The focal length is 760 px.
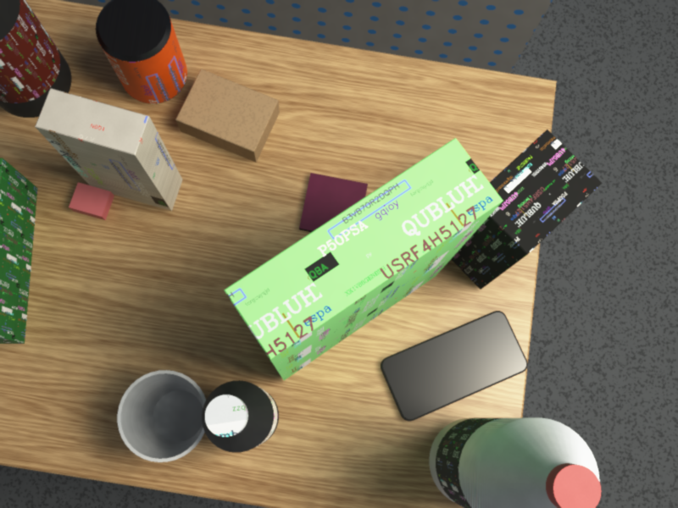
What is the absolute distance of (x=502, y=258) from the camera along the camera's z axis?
69.4cm

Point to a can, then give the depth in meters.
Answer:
(142, 49), 0.739 meters

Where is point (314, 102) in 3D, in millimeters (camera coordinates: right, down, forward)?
(-27, -170, 852)

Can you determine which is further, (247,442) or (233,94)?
(233,94)

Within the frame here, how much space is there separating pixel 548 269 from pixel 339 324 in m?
1.110

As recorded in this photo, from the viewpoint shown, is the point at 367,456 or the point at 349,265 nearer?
the point at 349,265

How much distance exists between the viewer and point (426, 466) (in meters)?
0.773

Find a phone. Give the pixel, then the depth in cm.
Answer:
[453, 365], 78.7 cm

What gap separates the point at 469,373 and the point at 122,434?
348 mm

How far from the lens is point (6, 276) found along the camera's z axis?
73.4 centimetres

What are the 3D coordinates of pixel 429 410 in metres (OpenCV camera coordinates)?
(0.093, 0.160, 0.777)

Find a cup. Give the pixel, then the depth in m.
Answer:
(162, 416), 0.769 m

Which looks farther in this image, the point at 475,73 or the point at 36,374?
the point at 475,73

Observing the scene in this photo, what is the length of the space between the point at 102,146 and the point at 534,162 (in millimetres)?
372

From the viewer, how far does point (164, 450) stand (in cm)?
71.9

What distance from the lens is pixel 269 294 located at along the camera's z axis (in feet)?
1.674

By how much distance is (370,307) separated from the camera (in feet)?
2.111

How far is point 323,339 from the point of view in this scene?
2.050ft

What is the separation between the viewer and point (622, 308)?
1602 mm

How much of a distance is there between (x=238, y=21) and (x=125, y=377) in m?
0.638

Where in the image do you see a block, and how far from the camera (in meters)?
[91,201], 0.802 meters
